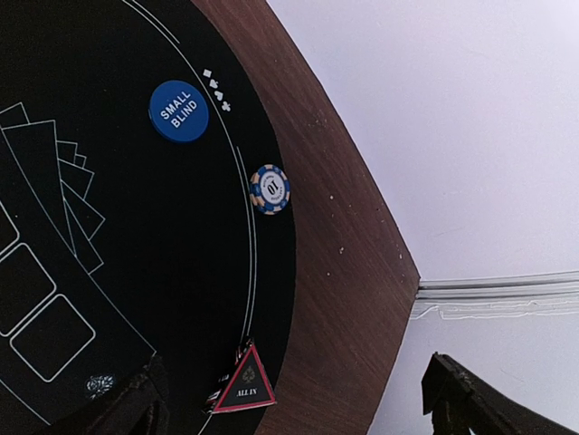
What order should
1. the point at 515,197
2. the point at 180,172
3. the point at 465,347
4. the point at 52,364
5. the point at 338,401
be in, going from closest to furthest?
1. the point at 52,364
2. the point at 180,172
3. the point at 338,401
4. the point at 515,197
5. the point at 465,347

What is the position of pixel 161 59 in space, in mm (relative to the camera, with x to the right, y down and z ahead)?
(-99, -117, 196)

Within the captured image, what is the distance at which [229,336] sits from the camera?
0.705 feet

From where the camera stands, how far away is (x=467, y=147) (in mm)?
331

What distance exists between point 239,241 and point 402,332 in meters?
0.332

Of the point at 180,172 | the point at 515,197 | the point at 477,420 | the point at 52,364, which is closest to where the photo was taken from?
the point at 477,420

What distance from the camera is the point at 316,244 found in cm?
30.5

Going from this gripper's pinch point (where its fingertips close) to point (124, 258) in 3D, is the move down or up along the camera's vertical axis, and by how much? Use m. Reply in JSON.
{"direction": "up", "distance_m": 0.028}

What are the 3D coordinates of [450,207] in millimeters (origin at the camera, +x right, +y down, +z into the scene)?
(224, -12, 401)

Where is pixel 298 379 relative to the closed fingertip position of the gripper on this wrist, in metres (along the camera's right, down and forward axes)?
(0.003, 0.101, 0.172)

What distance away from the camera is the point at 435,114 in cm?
32.4

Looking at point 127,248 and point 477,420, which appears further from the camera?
point 127,248

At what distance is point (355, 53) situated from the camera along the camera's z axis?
0.314 m

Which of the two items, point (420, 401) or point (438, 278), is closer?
point (420, 401)

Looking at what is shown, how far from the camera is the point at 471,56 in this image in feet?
0.838

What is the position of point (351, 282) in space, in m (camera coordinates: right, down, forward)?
(0.066, 0.077, 0.344)

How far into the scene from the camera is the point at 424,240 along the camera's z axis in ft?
1.517

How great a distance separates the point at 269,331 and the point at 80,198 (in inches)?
6.92

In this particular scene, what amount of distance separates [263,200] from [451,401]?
0.201m

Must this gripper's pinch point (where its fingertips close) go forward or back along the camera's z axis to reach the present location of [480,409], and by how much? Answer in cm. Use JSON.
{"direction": "back", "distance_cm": 3.4}

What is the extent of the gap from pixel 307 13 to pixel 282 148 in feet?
0.556

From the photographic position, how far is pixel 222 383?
7.83 inches

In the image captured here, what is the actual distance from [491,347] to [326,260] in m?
0.337

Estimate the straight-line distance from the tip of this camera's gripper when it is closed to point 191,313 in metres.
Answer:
0.126

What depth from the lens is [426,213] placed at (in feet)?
1.398

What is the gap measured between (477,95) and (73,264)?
392 millimetres

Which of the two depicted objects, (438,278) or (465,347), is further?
(438,278)
